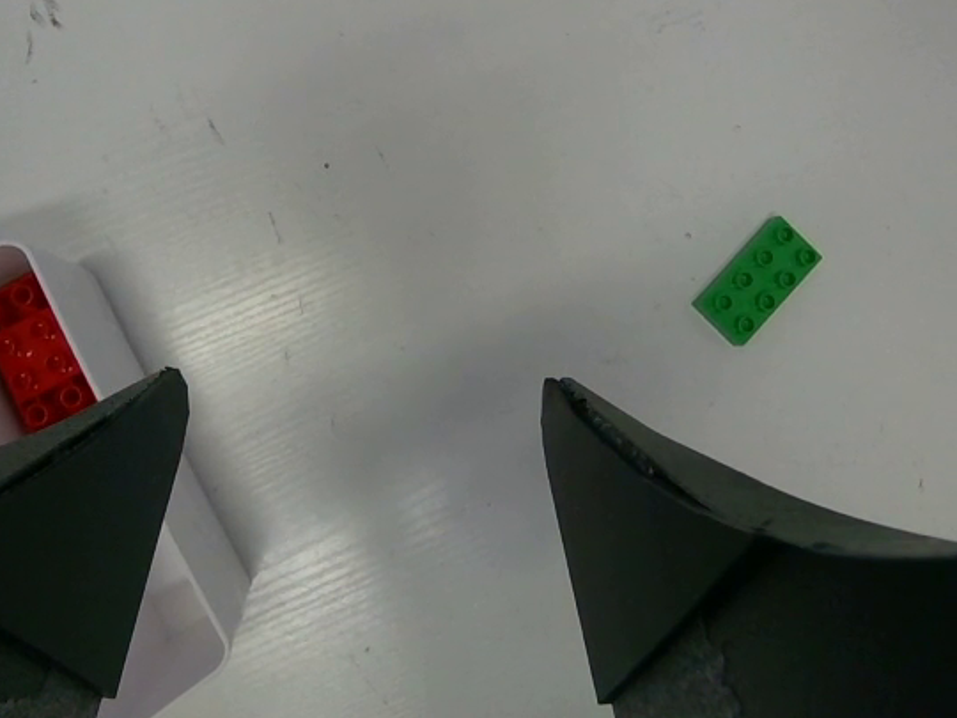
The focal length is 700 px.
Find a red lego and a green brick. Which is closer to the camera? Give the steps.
Red lego: at (23, 335), depth ≈ 29.2 cm
Green brick: at (775, 261), depth ≈ 35.3 cm
Depths: 29.2 < 35.3
Answer: red lego
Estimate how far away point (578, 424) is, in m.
0.123
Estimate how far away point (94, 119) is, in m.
0.346
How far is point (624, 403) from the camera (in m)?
0.353
